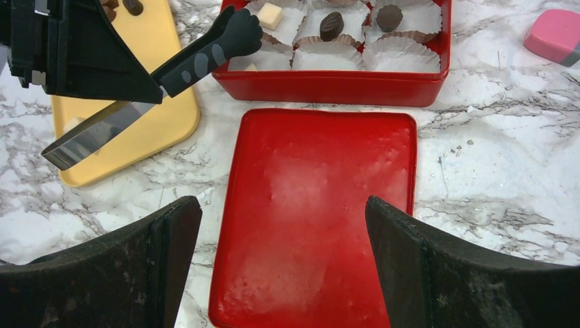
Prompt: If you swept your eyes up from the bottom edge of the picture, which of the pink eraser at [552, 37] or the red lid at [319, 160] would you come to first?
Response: The red lid

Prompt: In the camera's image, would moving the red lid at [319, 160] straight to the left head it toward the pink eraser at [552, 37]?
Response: No

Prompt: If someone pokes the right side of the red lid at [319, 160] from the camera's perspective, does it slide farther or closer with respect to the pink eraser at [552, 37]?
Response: Farther

